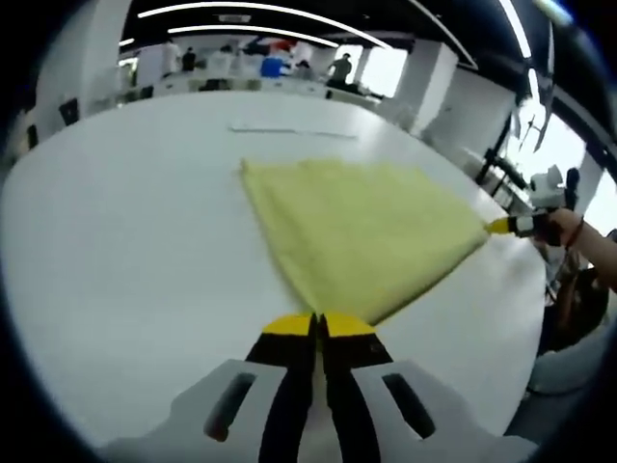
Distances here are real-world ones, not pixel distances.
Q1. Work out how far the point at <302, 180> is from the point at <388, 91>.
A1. around 5.51 meters

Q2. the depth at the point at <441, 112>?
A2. around 3.57 meters

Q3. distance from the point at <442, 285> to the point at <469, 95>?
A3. around 5.13 meters

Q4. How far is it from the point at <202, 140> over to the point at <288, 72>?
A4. around 5.56 meters

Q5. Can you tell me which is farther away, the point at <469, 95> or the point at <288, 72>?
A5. the point at <288, 72>

